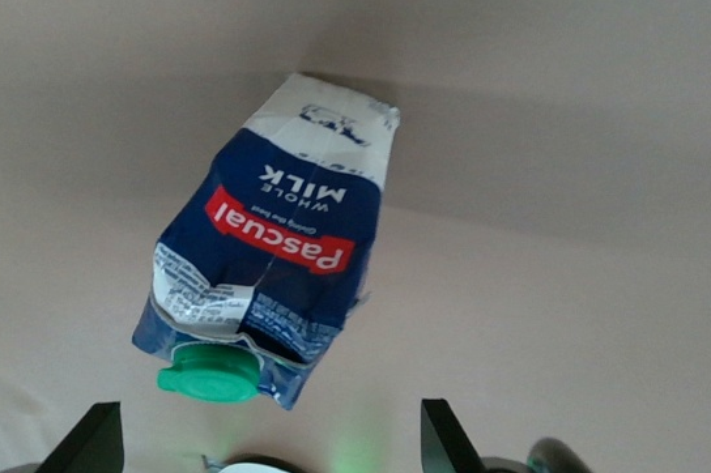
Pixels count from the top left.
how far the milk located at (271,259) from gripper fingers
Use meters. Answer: 0.048 m.
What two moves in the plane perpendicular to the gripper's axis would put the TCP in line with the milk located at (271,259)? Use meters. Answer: Left by 0.001 m, up by 0.047 m.
